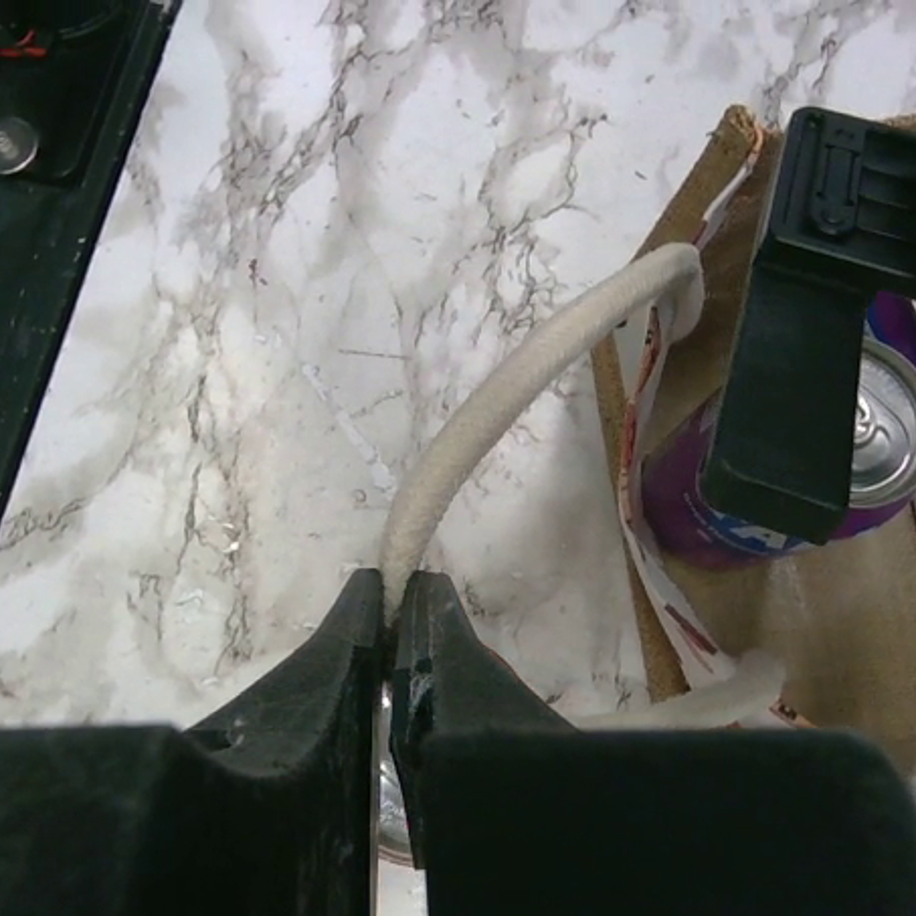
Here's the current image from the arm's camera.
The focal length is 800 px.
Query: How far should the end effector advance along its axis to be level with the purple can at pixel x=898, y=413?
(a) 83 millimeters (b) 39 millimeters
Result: a
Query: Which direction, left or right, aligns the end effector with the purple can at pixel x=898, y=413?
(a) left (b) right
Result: b
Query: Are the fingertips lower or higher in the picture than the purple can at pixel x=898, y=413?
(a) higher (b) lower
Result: b
